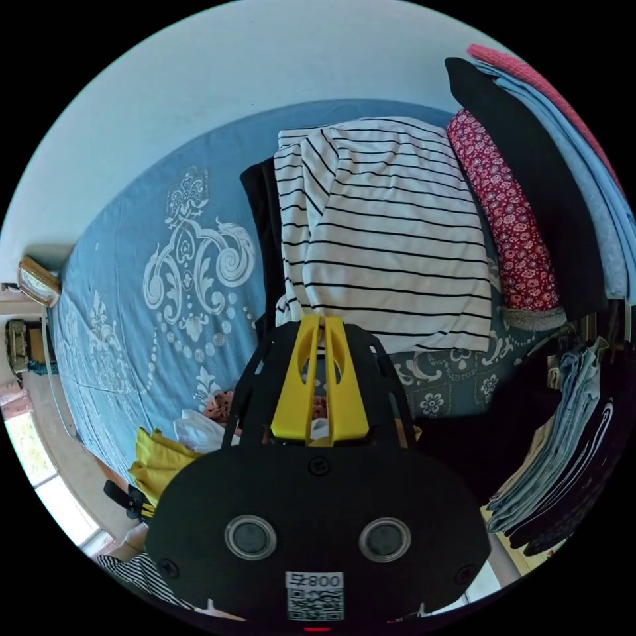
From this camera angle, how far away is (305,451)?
0.049m

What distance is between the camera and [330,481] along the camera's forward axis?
42 mm

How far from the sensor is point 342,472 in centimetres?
4.4

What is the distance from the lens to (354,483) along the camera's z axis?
4.1cm

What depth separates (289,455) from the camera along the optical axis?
1.88 inches

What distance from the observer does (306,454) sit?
0.158 feet

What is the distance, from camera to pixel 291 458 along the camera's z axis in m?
0.047

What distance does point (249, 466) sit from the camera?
0.044 meters
